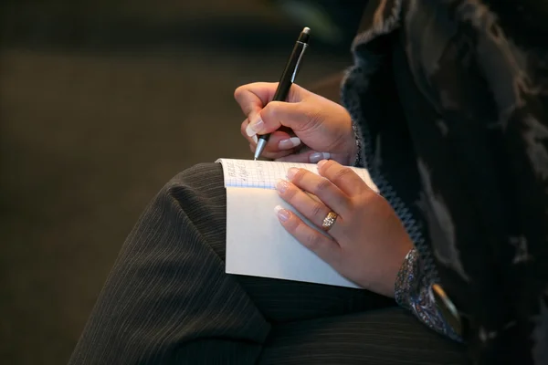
Tell me the width of the notepad near (266, 228) in the real world. Measure in millimeters. Number only.
Answer:
139
Checking: how far is the lined paper near (269, 173) from my camera right now in millimeters? Number only.
Answer:
879
Let me know the depth of the notepad near (266, 228). Measure in millimeters. Number only.
Answer:
832
